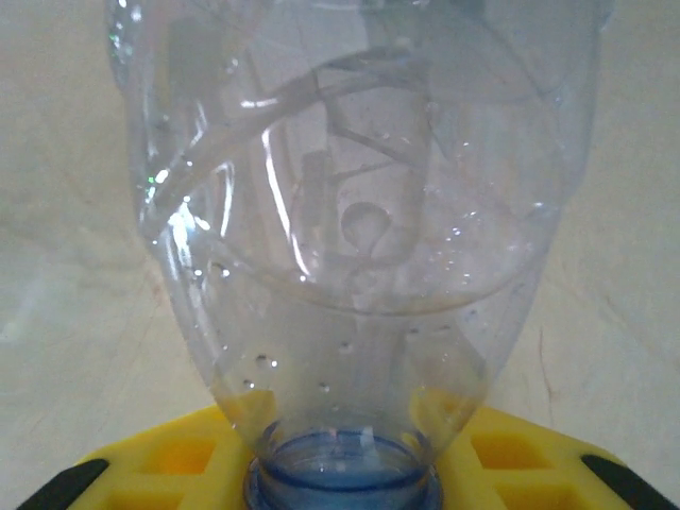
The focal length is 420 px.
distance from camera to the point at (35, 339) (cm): 12.6
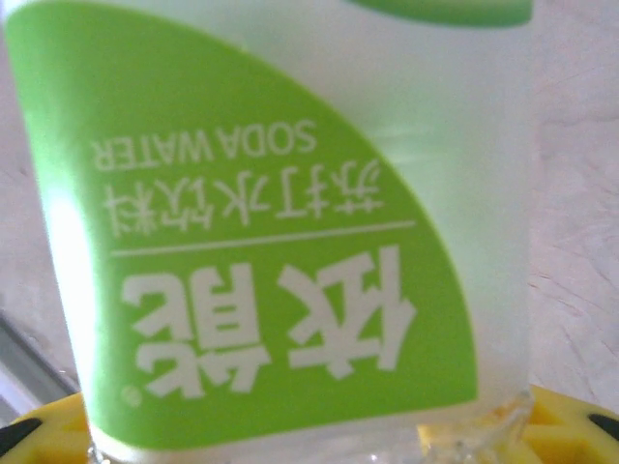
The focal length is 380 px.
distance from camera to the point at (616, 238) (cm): 14.5
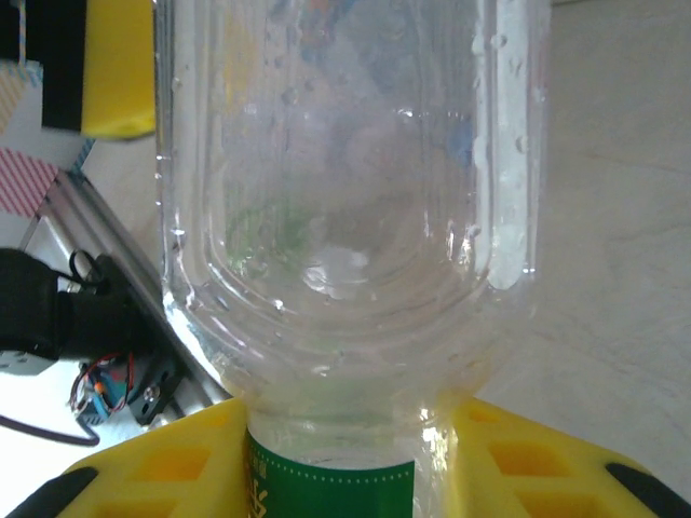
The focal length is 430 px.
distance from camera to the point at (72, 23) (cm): 13.6
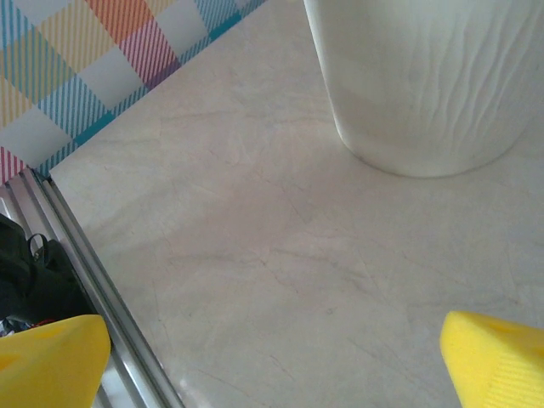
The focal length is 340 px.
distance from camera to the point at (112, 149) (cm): 56.1
